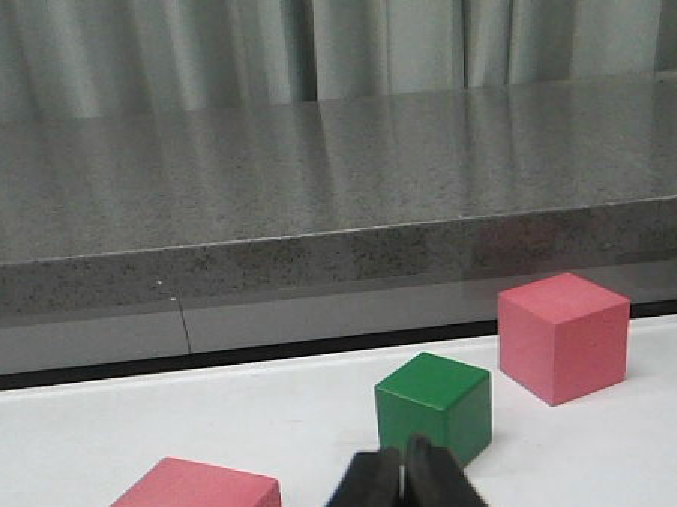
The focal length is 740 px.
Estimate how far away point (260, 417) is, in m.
0.482
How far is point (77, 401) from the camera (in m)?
0.517
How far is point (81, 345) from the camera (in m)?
0.535
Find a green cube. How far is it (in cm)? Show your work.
Location: (437, 398)
Endpoints: (375, 392), (491, 420)
Span in the image = sqrt((491 - 375)^2 + (420 - 392)^2) = 119 px
Real span ≈ 7.0 cm
Distance from the camera = focal length * real span / span in the image = 740 * 7.0 / 119 = 43.5 cm
